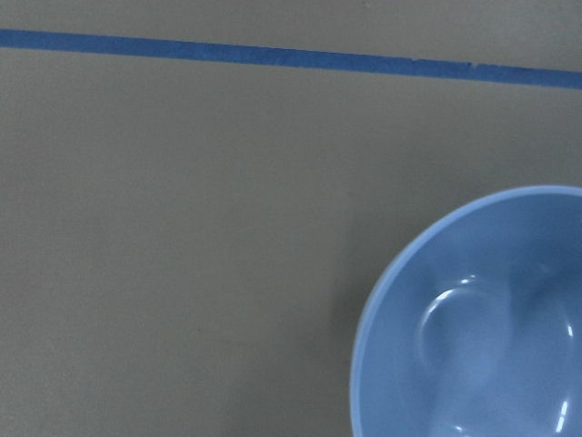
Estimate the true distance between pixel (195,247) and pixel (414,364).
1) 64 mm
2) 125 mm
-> 2
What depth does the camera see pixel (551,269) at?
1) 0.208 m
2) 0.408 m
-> 1
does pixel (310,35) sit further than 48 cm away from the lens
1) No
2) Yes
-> 1
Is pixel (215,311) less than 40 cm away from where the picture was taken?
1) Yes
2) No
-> 1
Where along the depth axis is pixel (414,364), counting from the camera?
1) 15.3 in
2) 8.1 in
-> 2
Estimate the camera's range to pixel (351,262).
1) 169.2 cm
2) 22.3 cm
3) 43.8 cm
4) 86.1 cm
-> 2
